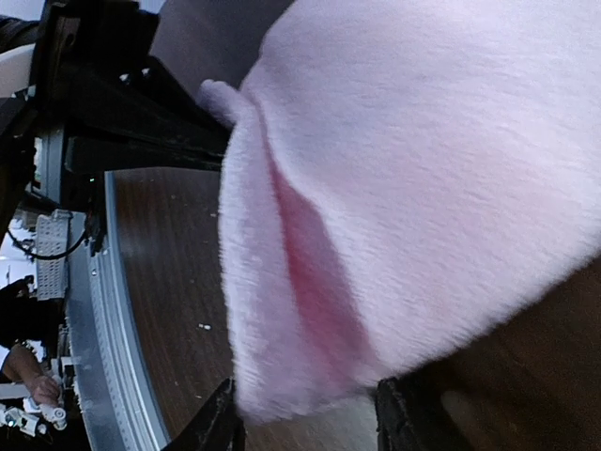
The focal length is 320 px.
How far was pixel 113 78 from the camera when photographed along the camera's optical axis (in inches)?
3.95

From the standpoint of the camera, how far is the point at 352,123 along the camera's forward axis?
103mm

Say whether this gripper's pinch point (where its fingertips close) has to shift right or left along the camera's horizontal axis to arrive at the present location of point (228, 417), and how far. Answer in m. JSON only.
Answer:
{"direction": "left", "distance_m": 0.023}

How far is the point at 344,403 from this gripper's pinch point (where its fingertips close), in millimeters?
25

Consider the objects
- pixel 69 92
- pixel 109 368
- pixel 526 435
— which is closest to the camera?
pixel 526 435

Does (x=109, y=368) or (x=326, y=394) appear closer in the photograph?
(x=326, y=394)

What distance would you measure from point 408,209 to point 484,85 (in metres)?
0.04

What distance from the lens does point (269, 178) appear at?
0.12 metres

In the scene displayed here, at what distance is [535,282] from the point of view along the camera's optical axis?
0.06 metres

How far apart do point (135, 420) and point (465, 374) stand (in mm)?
333

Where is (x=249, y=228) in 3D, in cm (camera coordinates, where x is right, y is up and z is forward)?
(-1.9, -0.2, 11.0)

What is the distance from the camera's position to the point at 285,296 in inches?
4.06

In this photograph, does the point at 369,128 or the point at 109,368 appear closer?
the point at 369,128

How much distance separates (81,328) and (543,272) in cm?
66.4

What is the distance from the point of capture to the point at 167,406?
0.682 feet

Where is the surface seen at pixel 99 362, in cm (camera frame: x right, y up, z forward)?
(-30.2, -20.3, 36.8)

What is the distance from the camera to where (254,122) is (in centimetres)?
13.0

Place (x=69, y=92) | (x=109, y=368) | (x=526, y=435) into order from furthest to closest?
1. (x=109, y=368)
2. (x=69, y=92)
3. (x=526, y=435)

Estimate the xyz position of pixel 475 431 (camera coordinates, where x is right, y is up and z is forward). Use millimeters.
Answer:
(53, -65, 74)

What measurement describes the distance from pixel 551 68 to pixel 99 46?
17.2 cm

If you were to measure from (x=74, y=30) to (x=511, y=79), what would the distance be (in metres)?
0.16

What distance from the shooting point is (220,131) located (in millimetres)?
137

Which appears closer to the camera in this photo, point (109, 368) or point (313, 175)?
point (313, 175)

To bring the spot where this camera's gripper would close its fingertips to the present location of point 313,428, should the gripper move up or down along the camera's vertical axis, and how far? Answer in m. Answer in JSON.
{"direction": "down", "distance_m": 0.032}

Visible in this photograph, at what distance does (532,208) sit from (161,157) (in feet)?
0.45

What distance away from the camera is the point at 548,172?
0.197ft

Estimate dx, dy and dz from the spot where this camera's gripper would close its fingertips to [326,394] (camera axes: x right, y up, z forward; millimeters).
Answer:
(5, -3, 4)
